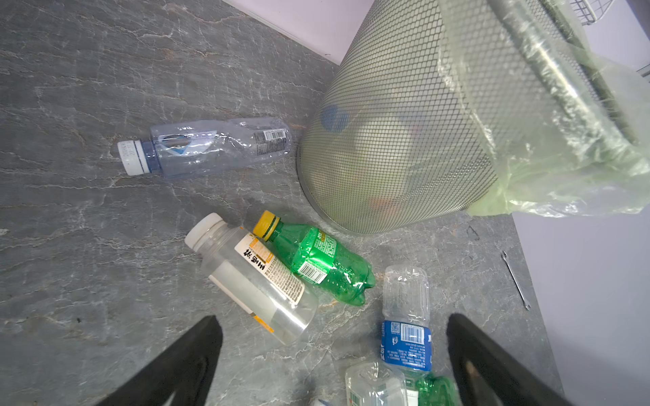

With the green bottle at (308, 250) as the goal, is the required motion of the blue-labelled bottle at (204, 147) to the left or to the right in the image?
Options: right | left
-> right
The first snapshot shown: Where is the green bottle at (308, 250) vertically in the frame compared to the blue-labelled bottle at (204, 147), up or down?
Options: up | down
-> down
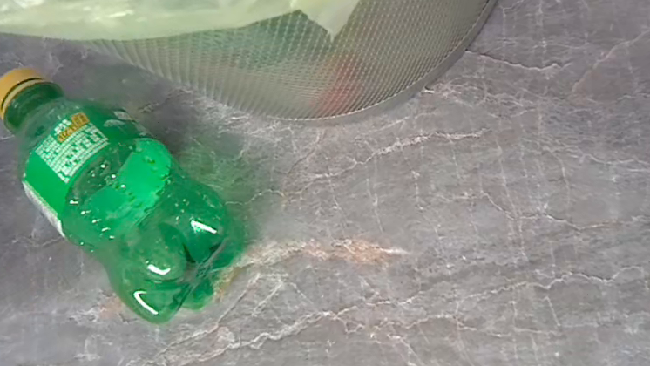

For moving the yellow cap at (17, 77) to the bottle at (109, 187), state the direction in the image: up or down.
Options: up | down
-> down
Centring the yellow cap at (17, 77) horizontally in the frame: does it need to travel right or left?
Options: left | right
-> right
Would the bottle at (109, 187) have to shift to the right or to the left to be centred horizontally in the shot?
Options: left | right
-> right
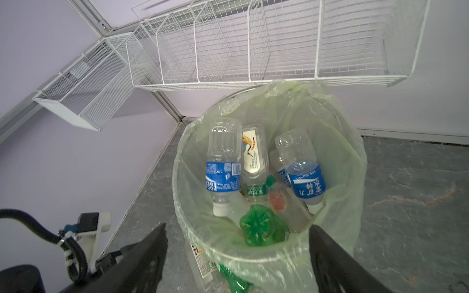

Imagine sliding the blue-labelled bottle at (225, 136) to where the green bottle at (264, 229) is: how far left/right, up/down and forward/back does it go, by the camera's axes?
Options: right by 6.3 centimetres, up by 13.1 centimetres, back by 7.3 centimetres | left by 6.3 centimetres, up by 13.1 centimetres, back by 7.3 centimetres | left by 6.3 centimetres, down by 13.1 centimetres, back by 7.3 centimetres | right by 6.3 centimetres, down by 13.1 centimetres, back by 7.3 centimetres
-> right by 6.3 centimetres, down by 13.1 centimetres, back by 7.3 centimetres
